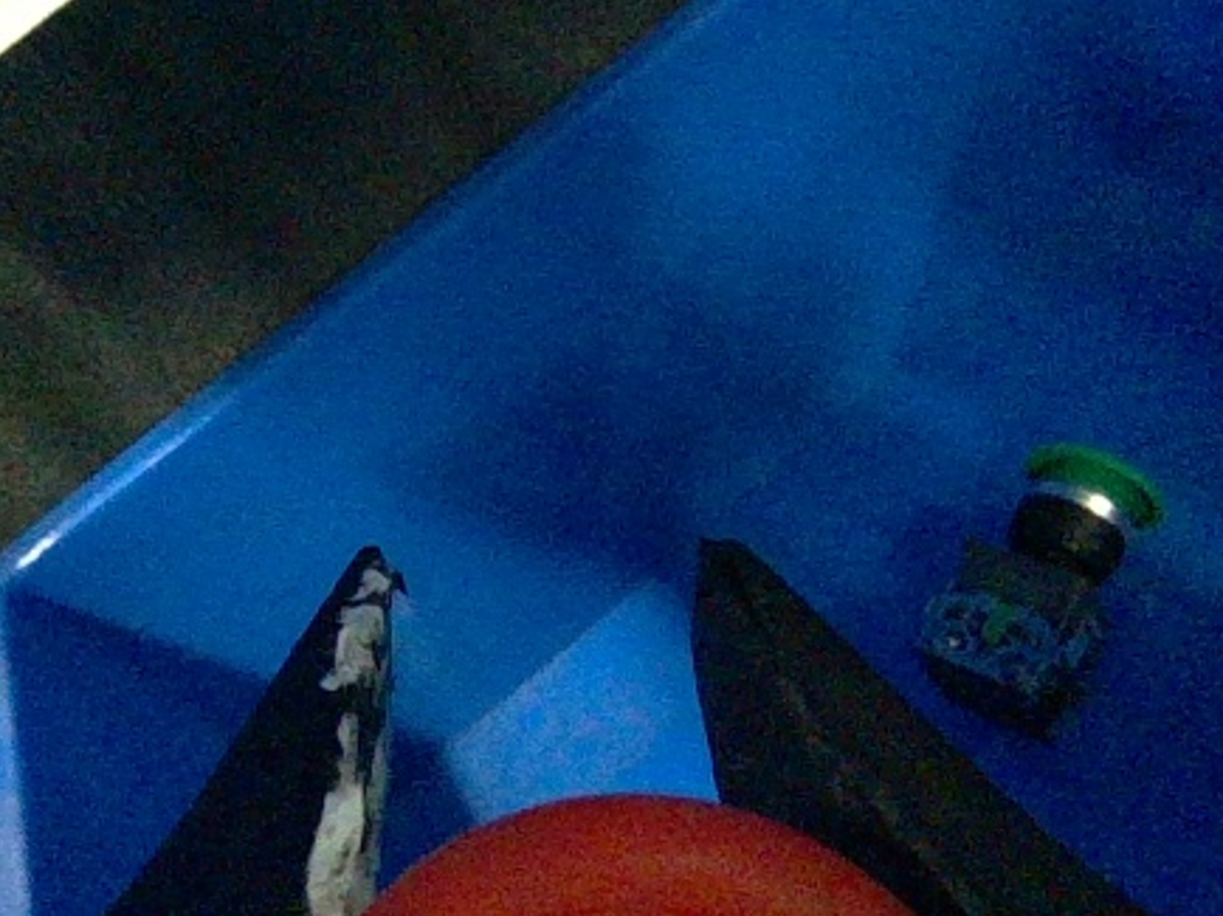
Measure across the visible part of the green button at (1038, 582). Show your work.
Real size ≈ 8.1 cm
Opposite edges: (975, 709), (1102, 455)
Size in pixels = √((1102 - 975)² + (709 - 455)²) = 284 px
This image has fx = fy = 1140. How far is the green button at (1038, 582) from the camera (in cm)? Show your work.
Distance from the camera = focal length × real size / size in pixels = 1140 × 8.1 / 284 = 32.5 cm
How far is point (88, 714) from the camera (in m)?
0.316
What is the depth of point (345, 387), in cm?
34.5
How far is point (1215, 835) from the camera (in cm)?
27.5
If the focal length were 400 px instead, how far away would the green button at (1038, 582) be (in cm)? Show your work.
Distance from the camera = focal length × real size / size in pixels = 400 × 8.1 / 284 = 11.4 cm
